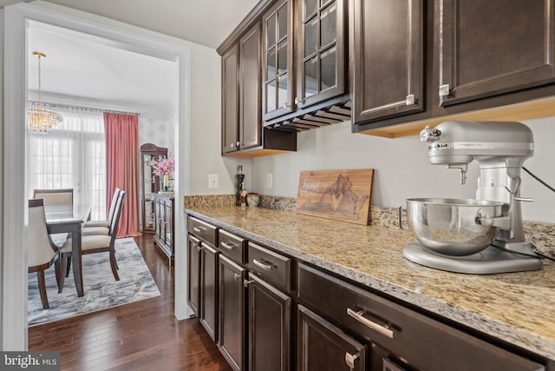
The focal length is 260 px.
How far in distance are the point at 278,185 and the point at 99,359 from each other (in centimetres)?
173

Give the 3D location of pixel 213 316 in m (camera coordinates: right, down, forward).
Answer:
(-0.41, 0.85, 1.71)

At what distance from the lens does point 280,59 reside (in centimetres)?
163

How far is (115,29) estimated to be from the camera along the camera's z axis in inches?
79.5

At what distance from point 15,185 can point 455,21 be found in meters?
2.46

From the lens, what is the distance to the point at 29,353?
1.71m

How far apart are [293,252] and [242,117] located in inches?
56.2

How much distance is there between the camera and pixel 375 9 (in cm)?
105

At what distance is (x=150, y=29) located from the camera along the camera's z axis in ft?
7.07

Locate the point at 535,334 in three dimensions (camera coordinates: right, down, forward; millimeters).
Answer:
(421, 243, 429)

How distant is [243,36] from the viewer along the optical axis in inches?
81.4

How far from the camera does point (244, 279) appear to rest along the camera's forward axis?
1.35 metres

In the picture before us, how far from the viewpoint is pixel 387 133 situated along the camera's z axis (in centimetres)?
128

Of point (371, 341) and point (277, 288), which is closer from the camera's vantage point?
point (371, 341)

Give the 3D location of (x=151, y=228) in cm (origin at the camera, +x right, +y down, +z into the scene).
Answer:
(-269, 93, 561)

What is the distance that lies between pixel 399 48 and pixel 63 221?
3.14 meters

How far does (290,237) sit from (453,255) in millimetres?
597

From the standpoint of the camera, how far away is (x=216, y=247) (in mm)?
1663

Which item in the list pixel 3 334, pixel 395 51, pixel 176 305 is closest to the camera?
pixel 395 51

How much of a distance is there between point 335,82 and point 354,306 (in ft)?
3.11

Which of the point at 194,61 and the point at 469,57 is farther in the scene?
the point at 194,61

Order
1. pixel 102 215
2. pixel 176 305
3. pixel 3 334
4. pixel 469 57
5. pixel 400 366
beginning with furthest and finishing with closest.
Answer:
pixel 102 215 → pixel 176 305 → pixel 3 334 → pixel 469 57 → pixel 400 366

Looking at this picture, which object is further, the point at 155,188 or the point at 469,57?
the point at 155,188
